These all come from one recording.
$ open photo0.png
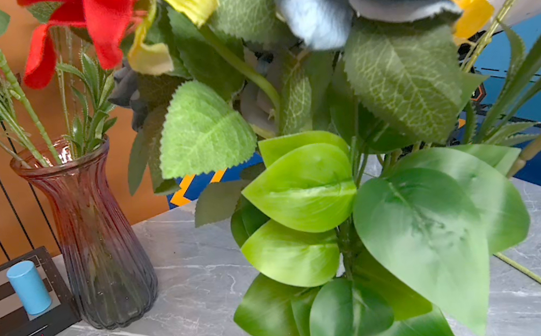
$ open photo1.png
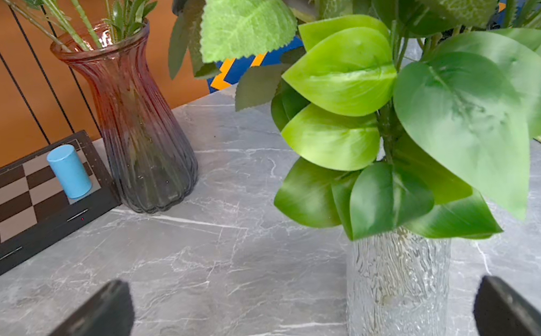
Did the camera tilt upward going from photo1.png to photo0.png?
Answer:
Yes.
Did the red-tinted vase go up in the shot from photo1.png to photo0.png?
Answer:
No.
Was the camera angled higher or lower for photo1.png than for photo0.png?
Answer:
Lower.
